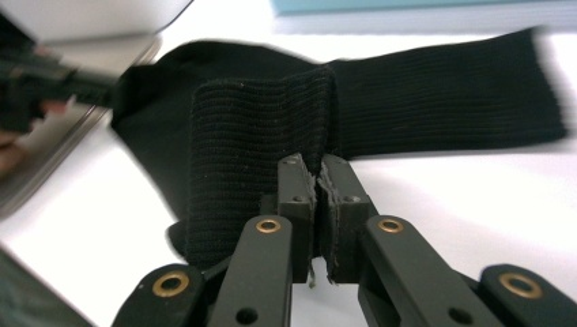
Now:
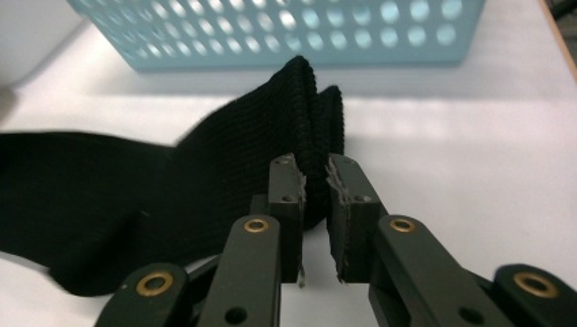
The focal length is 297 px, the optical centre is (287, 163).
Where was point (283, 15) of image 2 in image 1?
out of view
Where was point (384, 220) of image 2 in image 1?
on the gripper
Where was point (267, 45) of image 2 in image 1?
out of view
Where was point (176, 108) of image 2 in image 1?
[331, 46]
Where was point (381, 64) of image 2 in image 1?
out of view
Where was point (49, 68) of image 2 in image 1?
[187, 15]
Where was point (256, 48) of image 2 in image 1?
out of view
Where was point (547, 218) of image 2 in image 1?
out of view
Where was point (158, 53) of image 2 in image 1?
out of view
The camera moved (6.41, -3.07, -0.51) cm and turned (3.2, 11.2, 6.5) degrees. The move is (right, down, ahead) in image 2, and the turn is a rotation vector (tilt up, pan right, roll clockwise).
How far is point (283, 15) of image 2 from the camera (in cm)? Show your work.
Match in image 1: out of view, so can't triangulate
Depth ~ 17.8 cm
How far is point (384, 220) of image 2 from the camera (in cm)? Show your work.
Match in image 1: it moves with the camera, so can't triangulate
Depth ~ 7.2 cm
